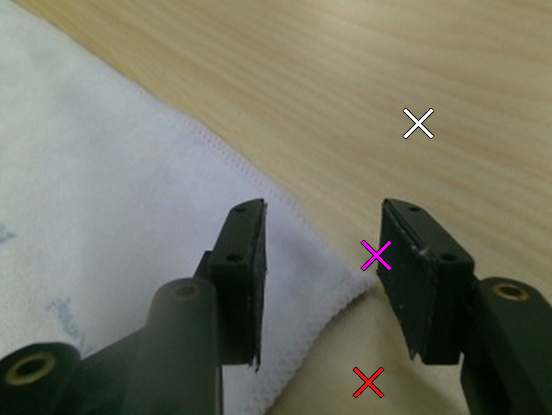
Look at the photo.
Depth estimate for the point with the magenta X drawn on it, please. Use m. 0.116m
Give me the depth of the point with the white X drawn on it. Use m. 0.145m
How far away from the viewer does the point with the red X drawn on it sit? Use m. 0.109m
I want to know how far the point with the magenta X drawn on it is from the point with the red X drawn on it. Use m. 0.038m
